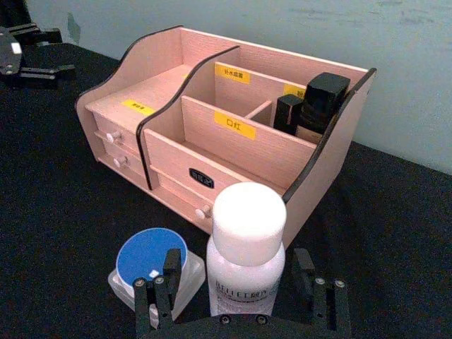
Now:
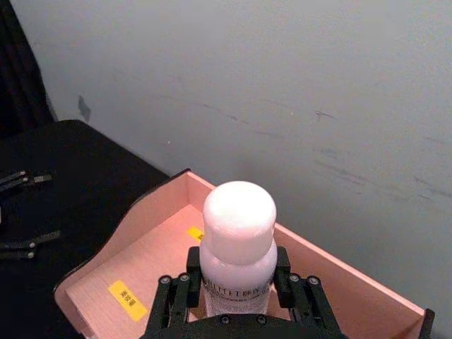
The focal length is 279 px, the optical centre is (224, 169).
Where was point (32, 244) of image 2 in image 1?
[51, 71]
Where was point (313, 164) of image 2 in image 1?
[288, 13]
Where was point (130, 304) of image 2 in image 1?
[141, 108]
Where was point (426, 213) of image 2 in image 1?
[377, 29]
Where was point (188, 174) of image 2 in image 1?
[181, 28]
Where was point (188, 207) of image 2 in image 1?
[182, 66]
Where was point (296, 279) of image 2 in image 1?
on the gripper
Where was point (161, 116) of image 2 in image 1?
[152, 9]
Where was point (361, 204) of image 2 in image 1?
[328, 40]
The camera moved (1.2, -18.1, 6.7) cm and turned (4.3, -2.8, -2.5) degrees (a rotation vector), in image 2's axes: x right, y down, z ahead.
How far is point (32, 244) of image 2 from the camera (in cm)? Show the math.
In image 1: (51, 71)
Lens distortion: small
Without the rotation = (51, 71) rotated by (-4.3, 2.8, 2.5) degrees = (77, 90)
Shift in y = 90 − 244 = -154 px
Pixels from centre = 90 − 169 = -79 px
Depth = (focal length × move down − pixels from centre × move ahead) ÷ shift = (279 × (-18.1) − (-79) × 6.7) ÷ (-154) = (-5049.9 − (-529.3)) ÷ (-154) = -4520.6 ÷ (-154) = 29.4 cm
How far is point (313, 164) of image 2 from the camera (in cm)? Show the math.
In image 1: (288, 13)
Lens distortion: small
Without the rotation = (288, 13) rotated by (-4.3, 2.8, 2.5) degrees = (306, 41)
Shift in y = 41 − 164 = -123 px
Pixels from centre = 41 − 169 = -128 px
Depth = (focal length × move down − pixels from centre × move ahead) ÷ shift = (279 × (-18.1) − (-128) × 6.7) ÷ (-123) = (-5049.9 − (-857.6)) ÷ (-123) = -4192.3 ÷ (-123) = 34.1 cm
